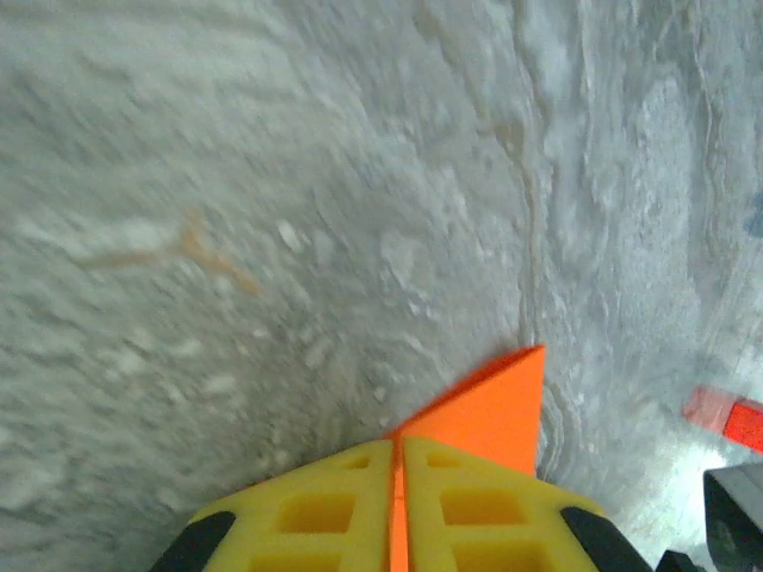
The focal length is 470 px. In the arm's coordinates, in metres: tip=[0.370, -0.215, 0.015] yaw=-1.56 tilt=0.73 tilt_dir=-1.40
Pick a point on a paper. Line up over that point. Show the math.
Paper: pixel (494, 412)
Going straight down, the gripper lands at: (388, 458)
Offset right in the image ≈ 0.032 m
Offset up in the image ≈ -0.003 m
Image right, in the arm's axes = (cos(yaw), sin(yaw)) = (cos(-1.56), sin(-1.56)) = (0.011, -1.000)
Image up, in the arm's axes = (-sin(yaw), cos(yaw)) = (1.000, 0.011)
Move = offset right * image right + offset up * image up = 0.032 * (0.011, -1.000) + (-0.003) * (1.000, 0.011) = (-0.003, -0.032) m
Target = tip + move = (0.370, -0.215) + (-0.003, -0.032) = (0.367, -0.247) m
Distance to move = sqrt((-0.003)^2 + (-0.032)^2) = 0.032 m
Already lined up (within 0.02 m)? 0.032 >= 0.02, so no
